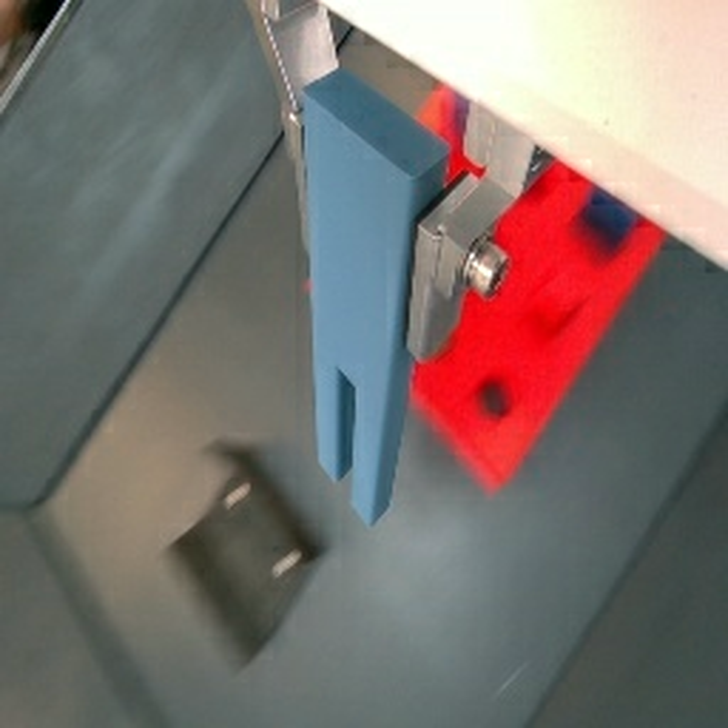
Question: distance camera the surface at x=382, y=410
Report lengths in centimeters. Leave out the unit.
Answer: 16.4

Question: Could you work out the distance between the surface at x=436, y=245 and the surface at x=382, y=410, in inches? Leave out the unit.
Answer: 2.6

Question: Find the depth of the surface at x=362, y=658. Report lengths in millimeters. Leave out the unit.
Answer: 423

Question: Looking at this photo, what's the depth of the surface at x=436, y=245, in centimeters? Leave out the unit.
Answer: 10.8

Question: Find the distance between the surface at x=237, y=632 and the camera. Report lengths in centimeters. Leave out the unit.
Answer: 42.6

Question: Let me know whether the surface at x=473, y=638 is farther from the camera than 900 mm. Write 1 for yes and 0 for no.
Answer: 0

